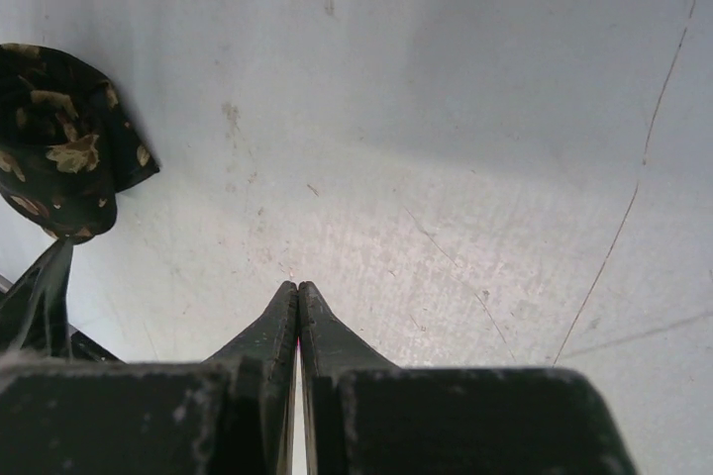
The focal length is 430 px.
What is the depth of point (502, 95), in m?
0.14
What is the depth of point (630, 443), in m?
0.17
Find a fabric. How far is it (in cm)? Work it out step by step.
Location: (65, 155)
Opposite edges: (1, 45), (108, 230)
Size in pixels = √((108 - 1)² + (230 - 45)²) = 214 px
Physical size ≈ 12.0 cm
Distance = focal length × physical size / size in pixels = 430 × 12.0 / 214 = 24.1 cm
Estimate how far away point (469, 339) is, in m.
0.19
